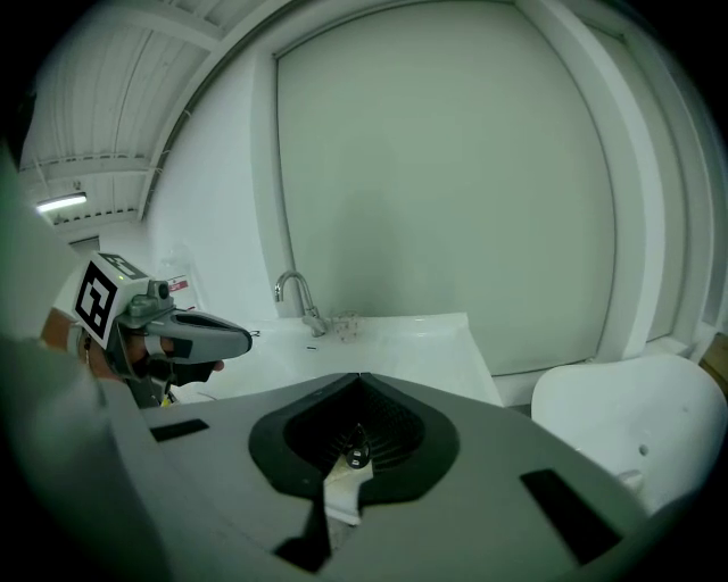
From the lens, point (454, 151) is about 0.49 metres away.
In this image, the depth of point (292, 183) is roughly 0.73 metres.
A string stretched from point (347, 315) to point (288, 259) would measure 0.48 metres.
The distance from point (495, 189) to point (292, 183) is 0.87 metres.
